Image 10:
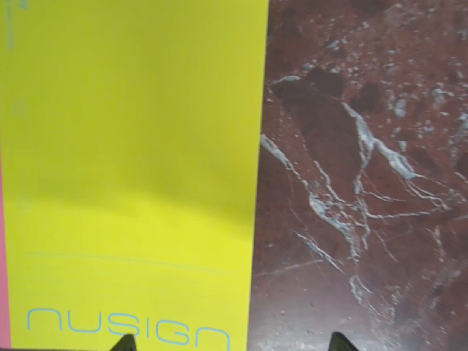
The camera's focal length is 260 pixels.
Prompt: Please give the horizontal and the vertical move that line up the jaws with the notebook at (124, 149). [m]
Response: 0.06 m to the left, 0.05 m up

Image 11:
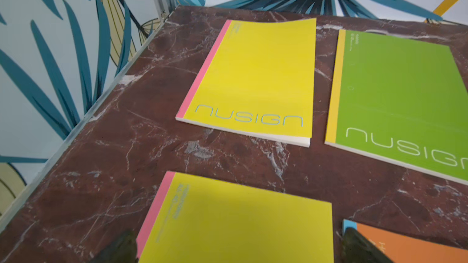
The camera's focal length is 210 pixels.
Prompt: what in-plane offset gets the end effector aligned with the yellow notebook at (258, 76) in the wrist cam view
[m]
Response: 0.03 m to the right, 0.01 m up

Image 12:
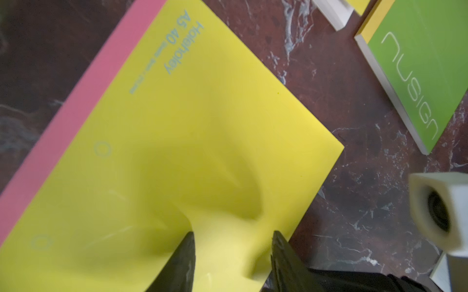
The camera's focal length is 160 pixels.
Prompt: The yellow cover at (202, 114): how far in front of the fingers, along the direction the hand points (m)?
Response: approx. 0.03 m

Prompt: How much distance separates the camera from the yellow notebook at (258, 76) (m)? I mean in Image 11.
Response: approx. 0.27 m

